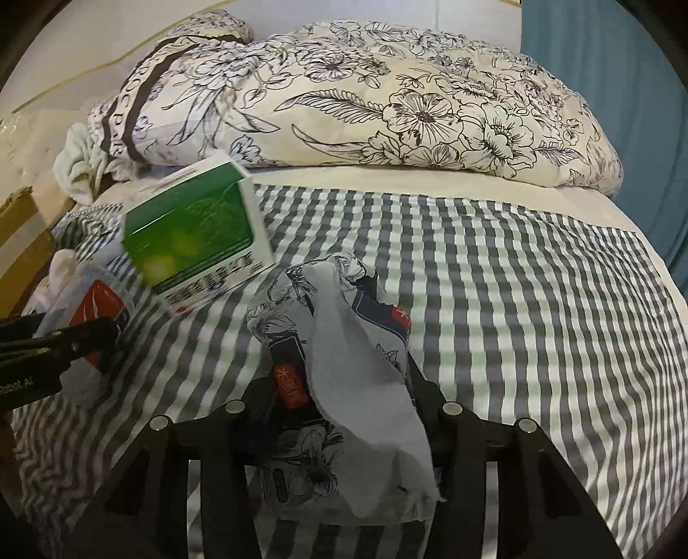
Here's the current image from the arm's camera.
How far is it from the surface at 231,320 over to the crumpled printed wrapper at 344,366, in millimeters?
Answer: ~113 mm
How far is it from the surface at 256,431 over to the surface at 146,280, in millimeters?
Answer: ~127 mm
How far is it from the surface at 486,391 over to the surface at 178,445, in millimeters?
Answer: ~141 mm
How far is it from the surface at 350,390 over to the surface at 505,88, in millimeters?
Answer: ~480 mm
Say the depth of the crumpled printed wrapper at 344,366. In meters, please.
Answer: ~0.074 m
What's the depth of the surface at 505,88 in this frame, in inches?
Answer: ~10.8 in
